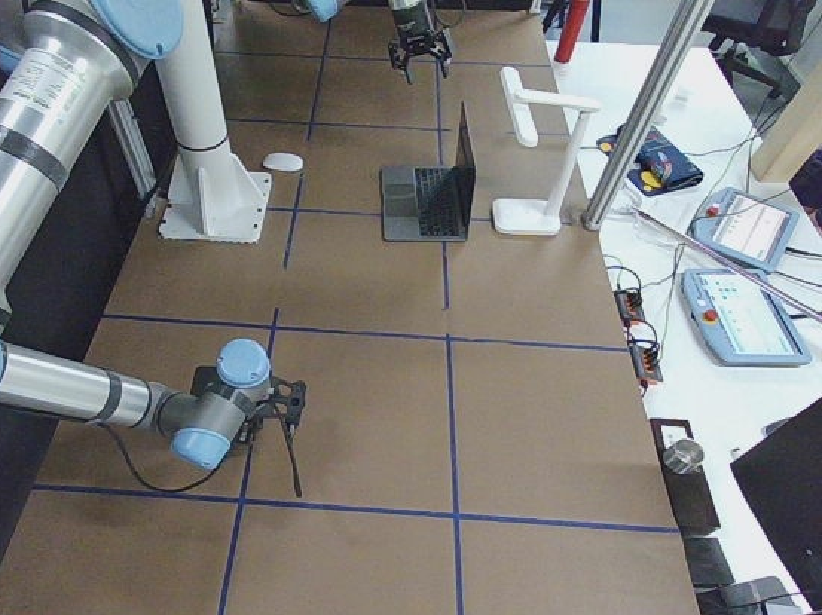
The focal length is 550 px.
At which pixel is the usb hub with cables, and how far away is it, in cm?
(629, 299), 139.0 cm
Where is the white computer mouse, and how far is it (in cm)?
(274, 161), 157.9 cm
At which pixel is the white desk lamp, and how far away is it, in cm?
(543, 216), 144.0 cm
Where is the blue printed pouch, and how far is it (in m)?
(659, 164), 1.719 m
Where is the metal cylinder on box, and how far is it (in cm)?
(684, 456), 108.0 cm
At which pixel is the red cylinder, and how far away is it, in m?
(573, 24), 2.010 m
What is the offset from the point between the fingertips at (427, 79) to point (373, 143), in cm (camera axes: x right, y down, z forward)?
-10.9, 2.2, 34.9
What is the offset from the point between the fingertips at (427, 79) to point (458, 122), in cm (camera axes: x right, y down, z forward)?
15.1, -5.1, 37.3
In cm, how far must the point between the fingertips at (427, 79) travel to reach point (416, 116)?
44.5
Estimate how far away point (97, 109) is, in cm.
57.1
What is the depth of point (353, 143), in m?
1.659
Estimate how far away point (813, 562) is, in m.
0.874
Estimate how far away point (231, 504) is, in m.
1.019
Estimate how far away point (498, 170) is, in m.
1.585
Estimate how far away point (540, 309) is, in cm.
129.1
